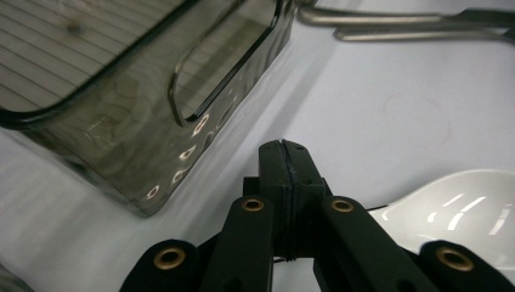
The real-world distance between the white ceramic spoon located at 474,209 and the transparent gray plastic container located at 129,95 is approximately 16.0 cm.
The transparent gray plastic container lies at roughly 7.0 cm from the camera.
